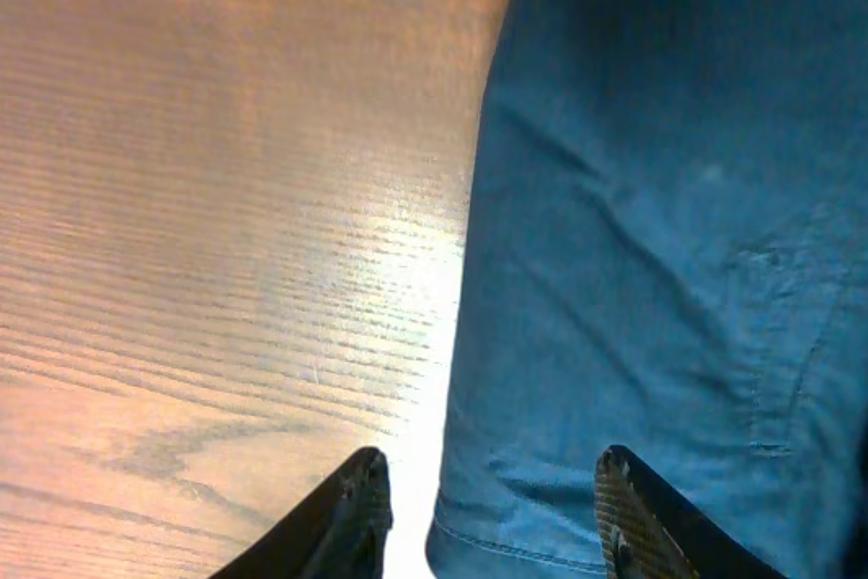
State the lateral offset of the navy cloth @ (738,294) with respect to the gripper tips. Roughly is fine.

Should be 9cm right.

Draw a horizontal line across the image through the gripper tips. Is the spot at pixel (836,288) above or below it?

The spot at pixel (836,288) appears above the gripper tips in the image.

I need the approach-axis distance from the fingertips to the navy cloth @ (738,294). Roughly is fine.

11cm in the pointing direction.

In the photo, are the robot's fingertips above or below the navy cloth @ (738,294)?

In the photo, the robot's fingertips are below the navy cloth @ (738,294).

